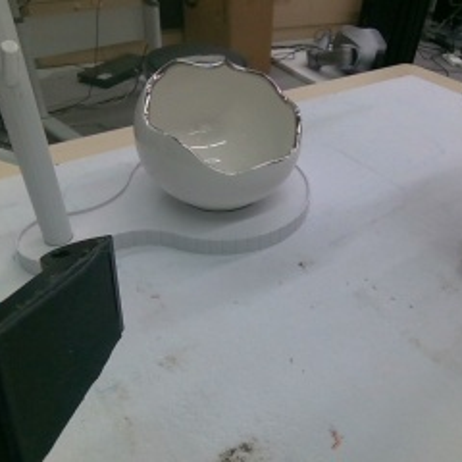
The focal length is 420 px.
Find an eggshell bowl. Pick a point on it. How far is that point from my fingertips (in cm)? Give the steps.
Where the fingertips would meet: at (313, 258), depth ≈ 11.4 cm
Eggshell bowl: at (216, 126), depth ≈ 38.8 cm
Ahead = object depth - fingertip depth = 38.8 - 11.4 = 27.4 cm
Right of the fingertips ≈ -6.6 cm
Down from the fingertips ≈ -10.5 cm
Distance = √(ahead² + right² + down²) = √(27.4² + (-6.6)² + (-10.5)²) = 30.1 cm
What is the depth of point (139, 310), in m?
0.29
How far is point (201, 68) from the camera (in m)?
0.34
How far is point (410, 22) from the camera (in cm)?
148.6
